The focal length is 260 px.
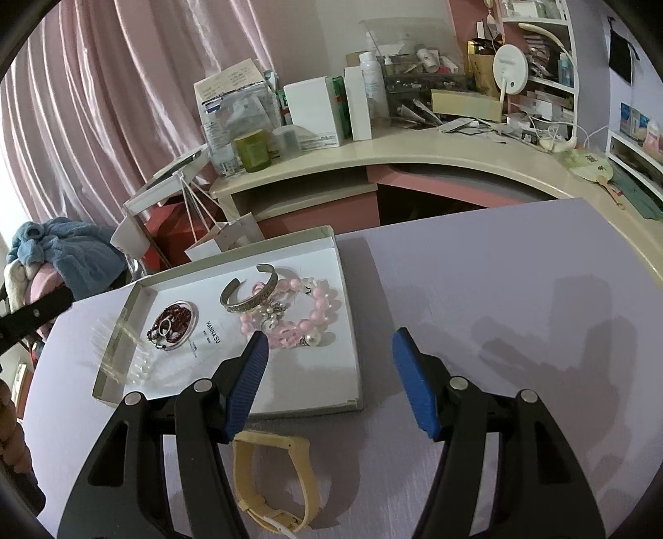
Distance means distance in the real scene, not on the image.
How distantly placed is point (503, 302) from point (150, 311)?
0.41 meters

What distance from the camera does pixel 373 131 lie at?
641 millimetres

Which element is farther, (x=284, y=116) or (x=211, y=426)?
(x=284, y=116)

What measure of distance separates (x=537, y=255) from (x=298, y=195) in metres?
0.55

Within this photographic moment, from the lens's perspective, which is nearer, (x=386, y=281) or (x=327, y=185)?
(x=386, y=281)

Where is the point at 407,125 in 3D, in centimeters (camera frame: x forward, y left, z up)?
(62.8, -22.1, 41.6)

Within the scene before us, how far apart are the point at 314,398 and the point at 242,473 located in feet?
0.26

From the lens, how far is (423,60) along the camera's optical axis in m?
0.59

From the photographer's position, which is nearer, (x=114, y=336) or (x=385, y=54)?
(x=114, y=336)

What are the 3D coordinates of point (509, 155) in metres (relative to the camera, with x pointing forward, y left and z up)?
(0.419, -0.391, 0.251)

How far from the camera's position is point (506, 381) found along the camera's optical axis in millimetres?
141

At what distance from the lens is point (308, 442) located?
0.462 ft

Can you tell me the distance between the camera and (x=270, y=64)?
0.60 metres

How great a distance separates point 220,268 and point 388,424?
0.829ft

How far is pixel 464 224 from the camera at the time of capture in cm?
27.0

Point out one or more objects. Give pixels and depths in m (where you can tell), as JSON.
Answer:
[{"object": "clear comb", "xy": [124, 348]}, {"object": "white box", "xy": [348, 356]}, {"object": "yellow watch", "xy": [269, 481], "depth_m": 0.128}, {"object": "silver cuff", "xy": [248, 292]}, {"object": "lilac table", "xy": [497, 290], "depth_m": 0.197}]

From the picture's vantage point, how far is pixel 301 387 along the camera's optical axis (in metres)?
0.18

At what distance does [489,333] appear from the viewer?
0.565 feet
